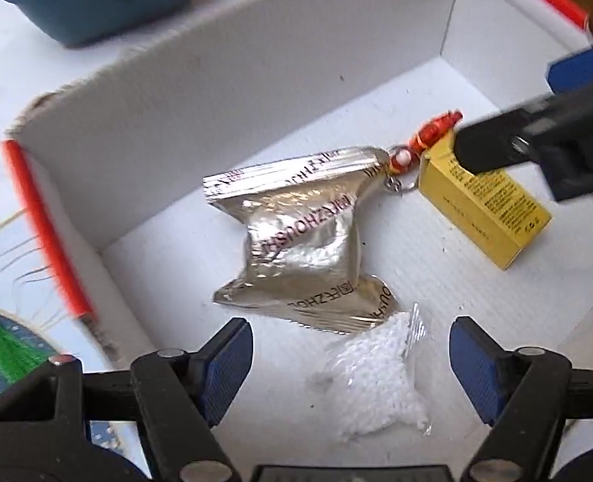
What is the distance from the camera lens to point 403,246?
0.275 meters

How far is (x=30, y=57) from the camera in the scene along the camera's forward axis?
35.7cm

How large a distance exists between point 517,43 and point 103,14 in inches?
11.51

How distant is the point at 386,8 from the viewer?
0.273 metres

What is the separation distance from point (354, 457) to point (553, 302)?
0.142 meters

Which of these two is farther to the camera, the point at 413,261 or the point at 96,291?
the point at 413,261

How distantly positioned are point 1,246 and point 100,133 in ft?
0.422

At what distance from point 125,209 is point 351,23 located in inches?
6.53

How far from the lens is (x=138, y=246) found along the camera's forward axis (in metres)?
0.277

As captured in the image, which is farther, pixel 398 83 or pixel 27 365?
pixel 398 83

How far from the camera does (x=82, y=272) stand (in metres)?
0.179

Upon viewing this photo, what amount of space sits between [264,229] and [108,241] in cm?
10.5

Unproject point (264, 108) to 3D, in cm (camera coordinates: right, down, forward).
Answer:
(-2.0, -7.5, 27.8)

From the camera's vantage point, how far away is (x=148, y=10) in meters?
0.349

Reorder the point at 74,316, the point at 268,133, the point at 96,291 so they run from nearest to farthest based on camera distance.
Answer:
the point at 74,316
the point at 96,291
the point at 268,133

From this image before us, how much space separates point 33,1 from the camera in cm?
28.1

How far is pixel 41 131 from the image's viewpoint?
0.190 metres

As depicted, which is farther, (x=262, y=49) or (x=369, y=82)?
(x=369, y=82)

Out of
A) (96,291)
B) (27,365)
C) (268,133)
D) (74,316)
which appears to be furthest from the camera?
(268,133)

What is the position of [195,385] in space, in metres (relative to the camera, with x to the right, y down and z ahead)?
(-0.020, 0.029, 0.094)

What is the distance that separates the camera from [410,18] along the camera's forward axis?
292mm

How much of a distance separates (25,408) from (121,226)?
20.1cm

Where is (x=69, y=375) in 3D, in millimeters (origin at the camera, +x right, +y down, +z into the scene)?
(-46, 27, 89)
